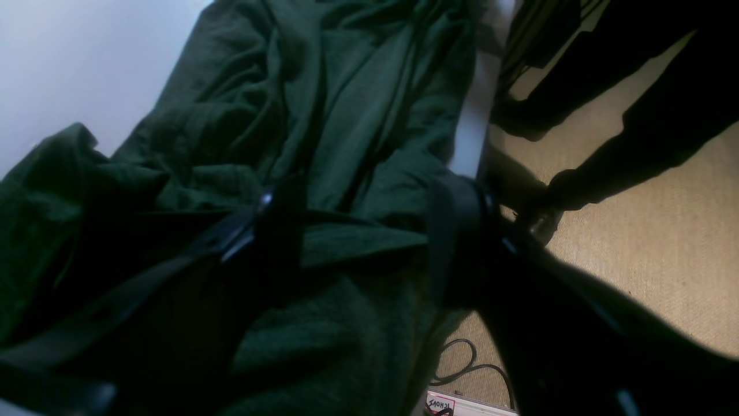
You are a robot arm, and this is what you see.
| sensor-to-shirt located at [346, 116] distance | 22 cm |
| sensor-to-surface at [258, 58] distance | 22 cm |
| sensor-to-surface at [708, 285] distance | 115 cm |
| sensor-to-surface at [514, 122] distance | 112 cm |
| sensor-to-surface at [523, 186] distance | 103 cm |
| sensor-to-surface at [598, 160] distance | 81 cm |
